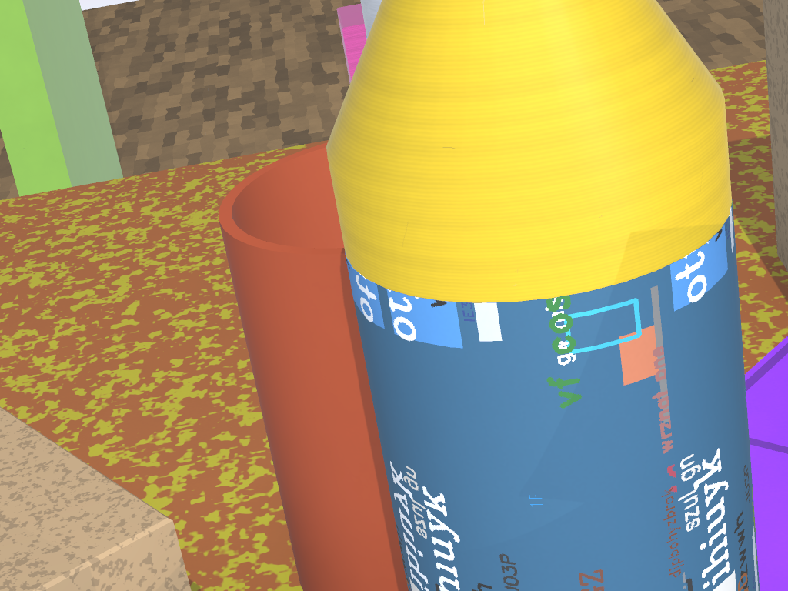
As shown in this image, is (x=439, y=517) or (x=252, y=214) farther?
(x=252, y=214)

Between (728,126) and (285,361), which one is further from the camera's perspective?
(728,126)

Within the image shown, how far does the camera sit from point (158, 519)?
13.24 inches

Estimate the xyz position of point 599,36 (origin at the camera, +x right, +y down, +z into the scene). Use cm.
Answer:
(3.2, -4.0, 23.7)

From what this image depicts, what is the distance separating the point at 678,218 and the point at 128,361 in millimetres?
300

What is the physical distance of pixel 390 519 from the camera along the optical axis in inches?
13.19

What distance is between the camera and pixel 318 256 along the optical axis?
0.310m

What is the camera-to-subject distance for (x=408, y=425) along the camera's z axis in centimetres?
26.6

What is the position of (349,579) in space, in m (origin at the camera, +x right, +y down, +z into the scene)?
(-0.010, 0.065, 0.348)

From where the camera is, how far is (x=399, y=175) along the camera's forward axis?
24.1cm

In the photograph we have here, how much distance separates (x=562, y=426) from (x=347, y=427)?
3.38 inches

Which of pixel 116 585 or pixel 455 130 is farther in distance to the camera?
pixel 116 585

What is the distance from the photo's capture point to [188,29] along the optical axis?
4.185 m

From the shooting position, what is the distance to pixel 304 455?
0.339 meters

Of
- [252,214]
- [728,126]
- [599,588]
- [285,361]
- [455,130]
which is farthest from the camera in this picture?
[728,126]

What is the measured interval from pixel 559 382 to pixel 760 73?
462 mm

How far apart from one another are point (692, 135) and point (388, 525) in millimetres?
131

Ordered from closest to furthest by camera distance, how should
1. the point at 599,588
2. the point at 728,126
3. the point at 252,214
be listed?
the point at 599,588 < the point at 252,214 < the point at 728,126

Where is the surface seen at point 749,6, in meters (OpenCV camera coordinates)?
(0.825, -0.670, 3.524)

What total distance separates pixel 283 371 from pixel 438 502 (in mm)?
73

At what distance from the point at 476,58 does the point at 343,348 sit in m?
0.098

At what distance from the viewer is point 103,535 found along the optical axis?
334 millimetres

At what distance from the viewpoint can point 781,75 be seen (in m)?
0.457
